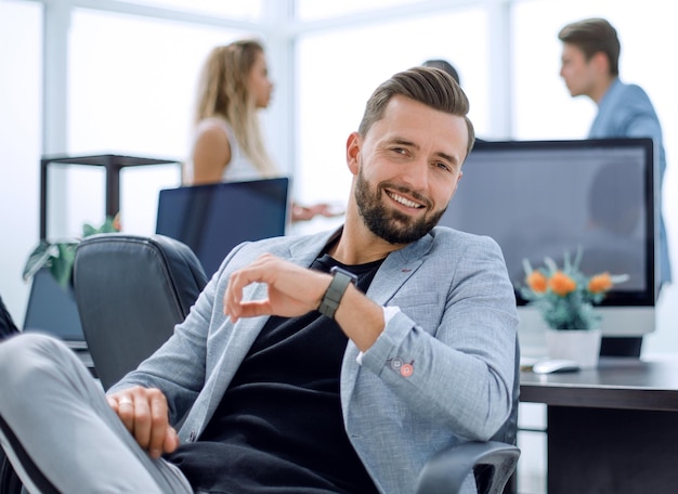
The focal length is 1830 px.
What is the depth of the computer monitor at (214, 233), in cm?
538.8
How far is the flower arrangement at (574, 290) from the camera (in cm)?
446.6
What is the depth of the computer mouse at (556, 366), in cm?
410.2
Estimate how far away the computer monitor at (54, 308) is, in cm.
589.8
